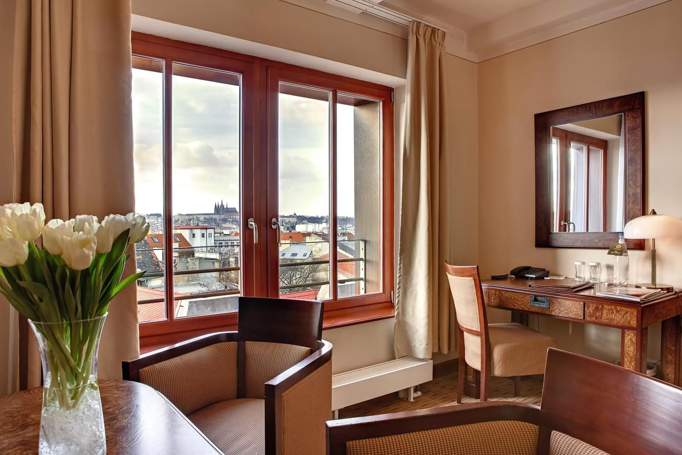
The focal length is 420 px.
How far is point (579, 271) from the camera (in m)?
2.746
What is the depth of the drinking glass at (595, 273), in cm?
264.1
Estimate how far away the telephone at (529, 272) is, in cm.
287.7
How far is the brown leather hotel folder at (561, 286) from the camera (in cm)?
251.2
